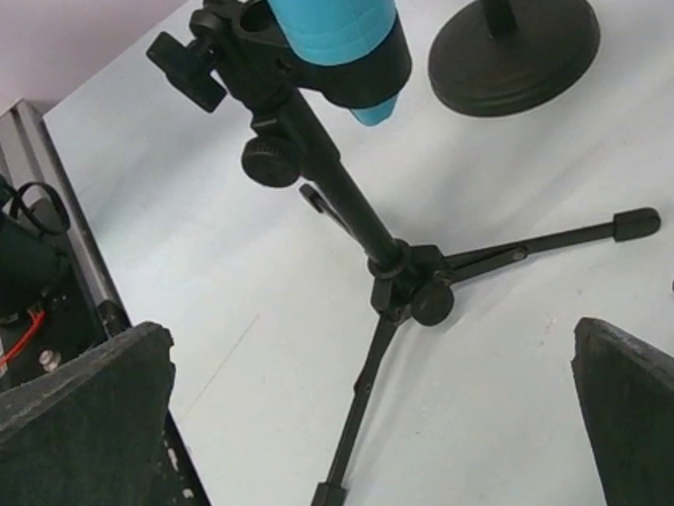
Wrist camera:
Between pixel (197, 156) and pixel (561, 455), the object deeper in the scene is pixel (197, 156).
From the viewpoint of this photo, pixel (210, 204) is 49.9 cm away.
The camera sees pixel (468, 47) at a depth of 43.8 cm.
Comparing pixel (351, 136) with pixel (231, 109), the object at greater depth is pixel (231, 109).
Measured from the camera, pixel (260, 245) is 45.0 cm away.
